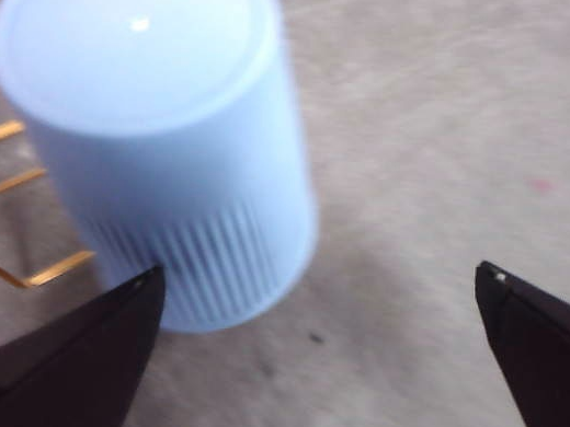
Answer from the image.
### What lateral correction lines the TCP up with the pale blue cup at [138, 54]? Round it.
Left 4 centimeters.

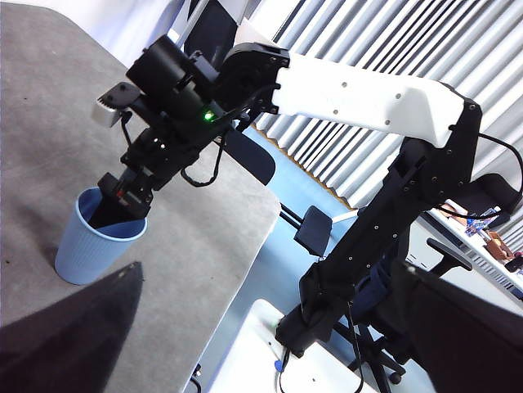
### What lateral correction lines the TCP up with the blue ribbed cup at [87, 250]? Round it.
Left 20 centimeters.

